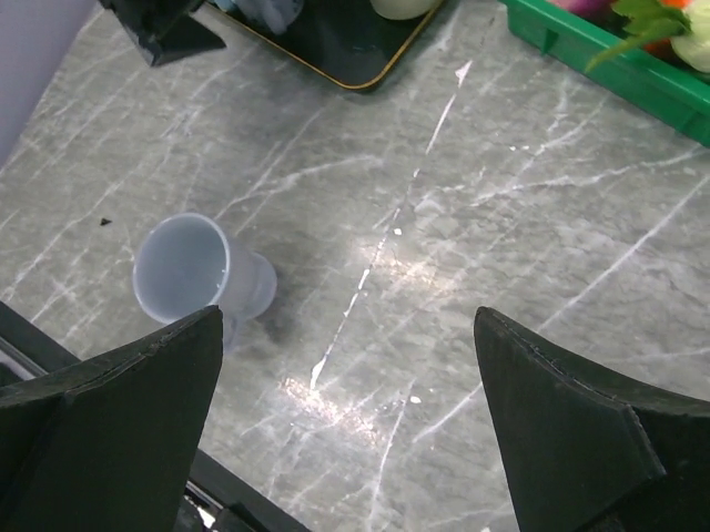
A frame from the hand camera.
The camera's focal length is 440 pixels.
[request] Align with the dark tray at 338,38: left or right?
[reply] Left.
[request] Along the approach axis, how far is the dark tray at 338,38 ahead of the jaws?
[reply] Approx. 14.9 in.
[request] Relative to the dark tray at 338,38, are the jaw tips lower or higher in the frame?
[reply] Lower.
